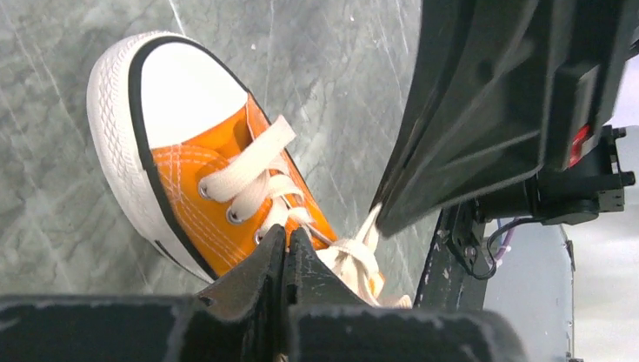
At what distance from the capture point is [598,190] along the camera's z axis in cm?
35.1

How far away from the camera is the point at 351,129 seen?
311 mm

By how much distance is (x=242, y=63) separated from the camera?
23.7 centimetres

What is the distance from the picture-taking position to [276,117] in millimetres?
250

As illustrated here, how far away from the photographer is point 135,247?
0.554ft

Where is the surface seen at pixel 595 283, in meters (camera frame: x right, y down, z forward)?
(0.846, 0.313, 1.164)

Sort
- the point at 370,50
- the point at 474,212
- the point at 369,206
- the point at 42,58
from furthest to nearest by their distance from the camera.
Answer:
the point at 474,212 > the point at 370,50 > the point at 369,206 > the point at 42,58

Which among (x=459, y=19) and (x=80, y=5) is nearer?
(x=459, y=19)

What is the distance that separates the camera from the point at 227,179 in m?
0.148

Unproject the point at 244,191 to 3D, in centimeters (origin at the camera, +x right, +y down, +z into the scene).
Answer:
(-3.2, 0.5, 15.7)

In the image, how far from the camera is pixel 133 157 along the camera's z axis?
0.143 metres

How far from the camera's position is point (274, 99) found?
252mm

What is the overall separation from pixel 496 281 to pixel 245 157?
0.445 metres

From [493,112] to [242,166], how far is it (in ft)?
0.354

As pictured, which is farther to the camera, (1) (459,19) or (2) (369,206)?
(2) (369,206)

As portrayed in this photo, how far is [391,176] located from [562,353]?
718mm

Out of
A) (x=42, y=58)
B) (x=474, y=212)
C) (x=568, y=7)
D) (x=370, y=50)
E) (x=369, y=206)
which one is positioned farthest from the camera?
(x=474, y=212)

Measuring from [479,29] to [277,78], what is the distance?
150 mm

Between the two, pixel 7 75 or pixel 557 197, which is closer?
pixel 7 75

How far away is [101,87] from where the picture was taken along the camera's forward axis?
14.2cm

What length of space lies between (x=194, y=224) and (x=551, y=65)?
0.494ft

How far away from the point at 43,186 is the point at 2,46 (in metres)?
0.058

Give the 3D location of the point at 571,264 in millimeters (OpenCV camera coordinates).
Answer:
(568, 188, 857)
